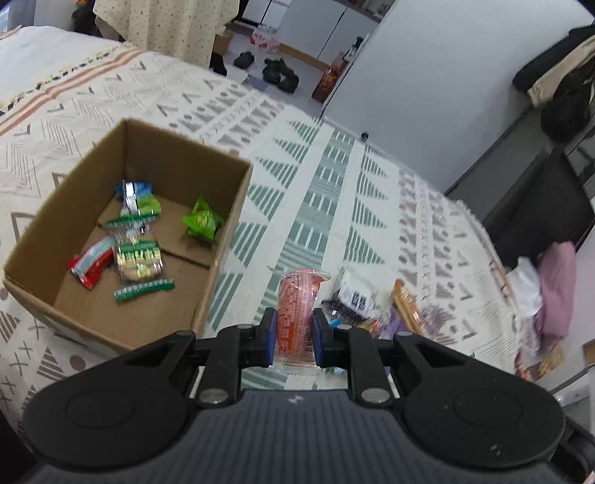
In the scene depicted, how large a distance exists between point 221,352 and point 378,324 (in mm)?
242

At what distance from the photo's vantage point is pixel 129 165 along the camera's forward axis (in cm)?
26.2

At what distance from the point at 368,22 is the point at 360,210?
7.783ft

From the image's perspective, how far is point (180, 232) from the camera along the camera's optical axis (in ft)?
0.915

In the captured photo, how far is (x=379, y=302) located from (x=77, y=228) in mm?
369

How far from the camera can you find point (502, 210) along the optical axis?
0.589 meters

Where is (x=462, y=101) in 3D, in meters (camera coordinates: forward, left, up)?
(1.132, -0.902, 0.785)

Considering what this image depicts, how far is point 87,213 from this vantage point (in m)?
0.213

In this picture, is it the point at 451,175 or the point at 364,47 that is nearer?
the point at 364,47

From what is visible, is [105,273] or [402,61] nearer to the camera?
[105,273]

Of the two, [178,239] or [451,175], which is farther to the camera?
[451,175]

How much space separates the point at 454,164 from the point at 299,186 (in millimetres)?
1440

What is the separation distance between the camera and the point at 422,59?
1.057m

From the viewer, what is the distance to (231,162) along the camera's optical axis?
25.2cm

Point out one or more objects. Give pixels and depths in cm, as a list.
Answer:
- orange-red snack packet (297,302): 13.9 cm

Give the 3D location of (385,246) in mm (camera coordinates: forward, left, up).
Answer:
(426, -145, 2)

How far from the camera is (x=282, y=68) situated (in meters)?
1.655

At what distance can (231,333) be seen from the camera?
0.094 metres
